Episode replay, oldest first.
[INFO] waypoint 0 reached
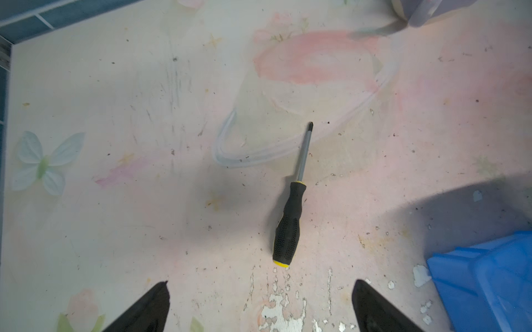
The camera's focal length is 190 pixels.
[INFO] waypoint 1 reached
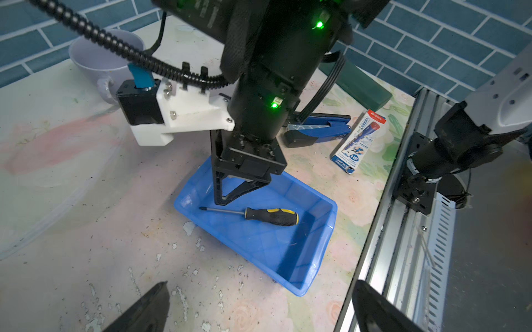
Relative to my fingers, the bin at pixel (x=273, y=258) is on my right.
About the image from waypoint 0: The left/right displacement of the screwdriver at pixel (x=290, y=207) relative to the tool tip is 1.3 inches right.
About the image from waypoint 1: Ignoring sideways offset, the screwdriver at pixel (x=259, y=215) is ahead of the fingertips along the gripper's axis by 7.0 inches.
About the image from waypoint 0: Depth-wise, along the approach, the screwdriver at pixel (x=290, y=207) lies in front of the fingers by 3.9 inches.
